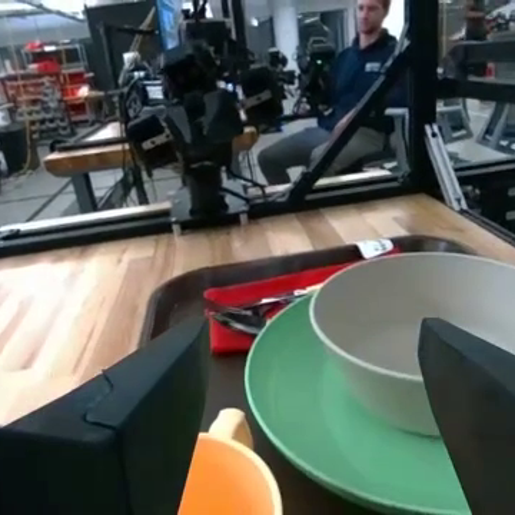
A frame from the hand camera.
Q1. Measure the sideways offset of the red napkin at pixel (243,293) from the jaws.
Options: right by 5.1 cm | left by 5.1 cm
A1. left by 5.1 cm

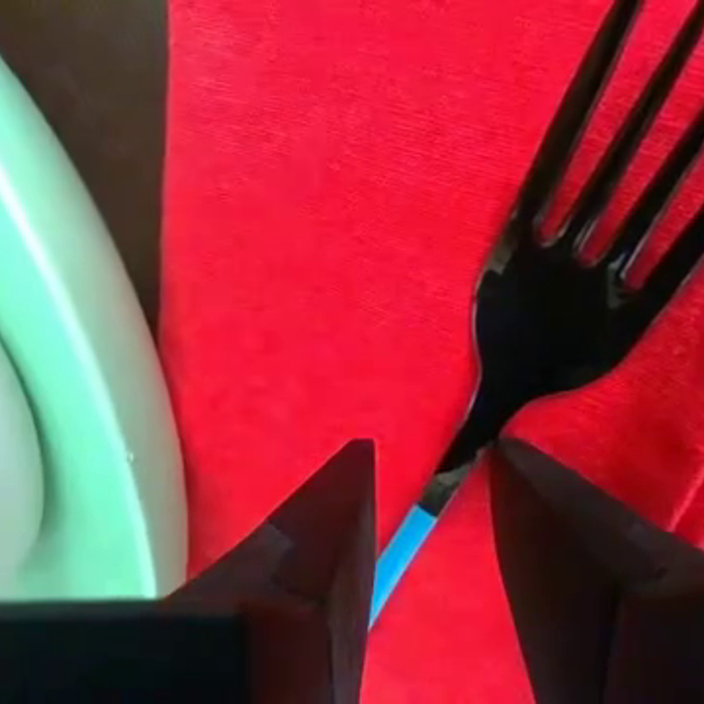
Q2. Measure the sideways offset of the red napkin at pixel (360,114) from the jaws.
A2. Left by 1.2 cm

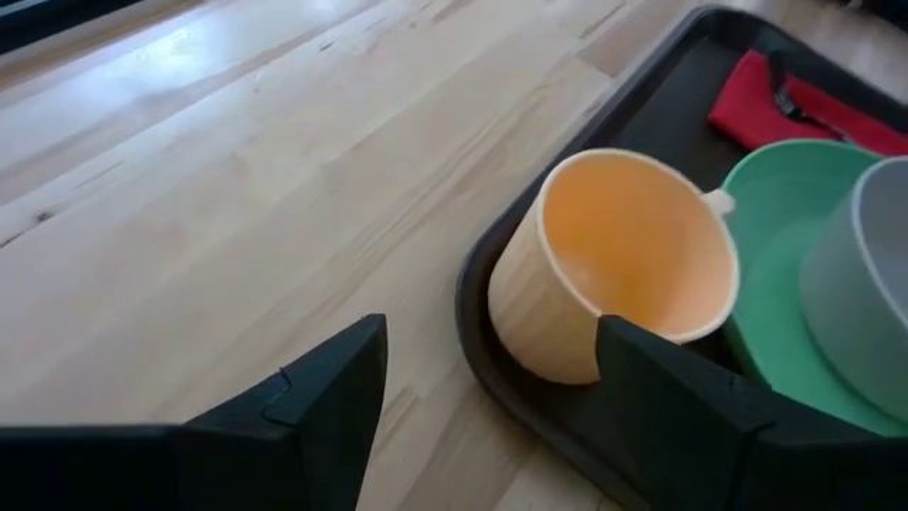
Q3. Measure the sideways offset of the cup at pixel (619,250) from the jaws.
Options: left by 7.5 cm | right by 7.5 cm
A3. right by 7.5 cm

